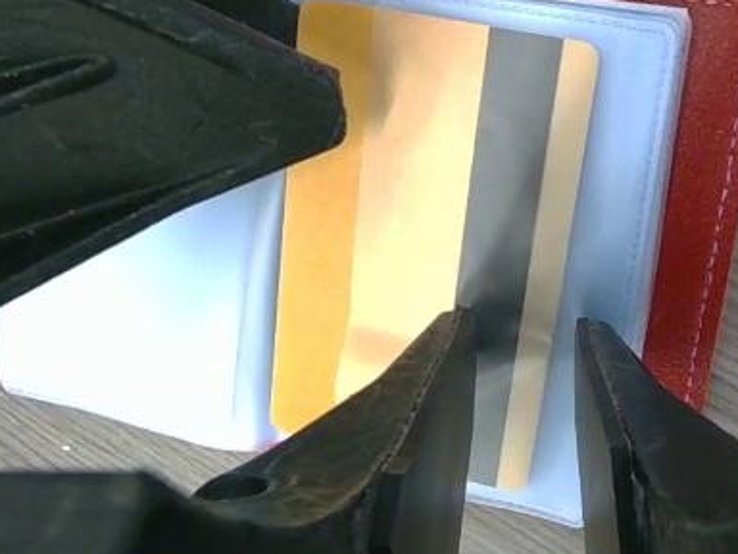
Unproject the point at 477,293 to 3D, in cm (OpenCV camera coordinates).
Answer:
(2.0, 0.3, 15.2)

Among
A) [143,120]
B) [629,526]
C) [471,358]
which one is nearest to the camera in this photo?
[629,526]

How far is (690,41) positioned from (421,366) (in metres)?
0.07

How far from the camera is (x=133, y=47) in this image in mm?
117

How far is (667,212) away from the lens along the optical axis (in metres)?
0.14

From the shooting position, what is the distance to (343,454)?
88 millimetres

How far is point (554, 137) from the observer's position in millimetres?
140

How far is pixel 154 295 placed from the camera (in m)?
0.18

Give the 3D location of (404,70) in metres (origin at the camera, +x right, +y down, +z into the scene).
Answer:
(0.007, -0.037, 0.147)

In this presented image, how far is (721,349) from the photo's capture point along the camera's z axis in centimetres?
14.2

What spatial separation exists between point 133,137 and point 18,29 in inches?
0.78

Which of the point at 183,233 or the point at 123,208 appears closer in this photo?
the point at 123,208

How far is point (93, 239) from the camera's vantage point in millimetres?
126

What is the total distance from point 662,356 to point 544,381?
0.072 ft

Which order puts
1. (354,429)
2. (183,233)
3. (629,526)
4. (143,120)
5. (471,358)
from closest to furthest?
(629,526) → (354,429) → (143,120) → (471,358) → (183,233)

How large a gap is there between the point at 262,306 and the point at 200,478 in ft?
0.17

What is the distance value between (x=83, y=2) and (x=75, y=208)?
0.099 feet

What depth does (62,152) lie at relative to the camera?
0.12 metres

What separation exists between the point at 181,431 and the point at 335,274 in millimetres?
53

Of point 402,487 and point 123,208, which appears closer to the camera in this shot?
point 402,487

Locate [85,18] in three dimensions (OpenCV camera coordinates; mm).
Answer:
(-35, -33, 113)

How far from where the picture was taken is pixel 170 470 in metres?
0.20
